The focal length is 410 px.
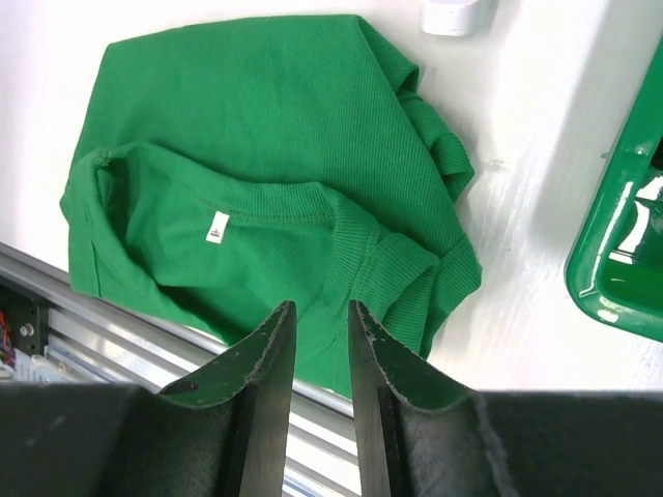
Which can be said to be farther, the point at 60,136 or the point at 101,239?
the point at 60,136

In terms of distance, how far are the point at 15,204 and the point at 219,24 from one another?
1.024 ft

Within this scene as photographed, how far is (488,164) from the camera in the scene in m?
0.217

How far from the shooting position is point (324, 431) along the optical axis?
11.61 inches

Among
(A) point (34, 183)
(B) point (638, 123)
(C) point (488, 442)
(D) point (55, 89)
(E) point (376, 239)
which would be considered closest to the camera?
(C) point (488, 442)

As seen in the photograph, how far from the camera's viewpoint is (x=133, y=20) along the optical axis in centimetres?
30.0

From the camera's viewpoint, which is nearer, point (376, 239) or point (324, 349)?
point (376, 239)

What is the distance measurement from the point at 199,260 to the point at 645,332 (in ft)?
0.812

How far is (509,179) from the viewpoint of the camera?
214 mm

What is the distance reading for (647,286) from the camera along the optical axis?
169 millimetres

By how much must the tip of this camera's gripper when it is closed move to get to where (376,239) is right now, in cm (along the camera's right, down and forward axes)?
(2.6, -2.6, 4.9)

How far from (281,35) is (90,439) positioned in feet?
0.783

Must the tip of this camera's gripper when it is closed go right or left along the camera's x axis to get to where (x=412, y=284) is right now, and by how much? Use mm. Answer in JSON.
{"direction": "right", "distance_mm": 46}

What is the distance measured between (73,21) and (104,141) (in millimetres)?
109

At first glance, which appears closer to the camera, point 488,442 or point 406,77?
point 488,442

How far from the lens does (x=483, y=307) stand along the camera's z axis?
0.759 feet

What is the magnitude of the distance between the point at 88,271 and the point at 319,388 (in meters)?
0.195

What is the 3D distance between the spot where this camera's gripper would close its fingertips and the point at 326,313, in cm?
7.5

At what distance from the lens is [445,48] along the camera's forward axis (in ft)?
0.704

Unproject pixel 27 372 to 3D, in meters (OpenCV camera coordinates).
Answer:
(-0.340, 0.135, 0.449)

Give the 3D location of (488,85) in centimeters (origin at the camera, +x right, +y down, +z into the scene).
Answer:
(8.2, -8.7, 21.0)

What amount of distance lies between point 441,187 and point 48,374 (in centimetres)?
45.3

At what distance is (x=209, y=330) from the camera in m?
0.298

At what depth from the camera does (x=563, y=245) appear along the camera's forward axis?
0.209m

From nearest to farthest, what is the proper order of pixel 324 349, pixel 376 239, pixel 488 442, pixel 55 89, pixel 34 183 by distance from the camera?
pixel 488 442 → pixel 376 239 → pixel 324 349 → pixel 55 89 → pixel 34 183

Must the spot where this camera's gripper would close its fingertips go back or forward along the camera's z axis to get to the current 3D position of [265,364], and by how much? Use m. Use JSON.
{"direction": "back", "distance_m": 0.063}

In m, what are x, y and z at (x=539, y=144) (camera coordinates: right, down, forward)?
(0.106, -0.055, 0.205)
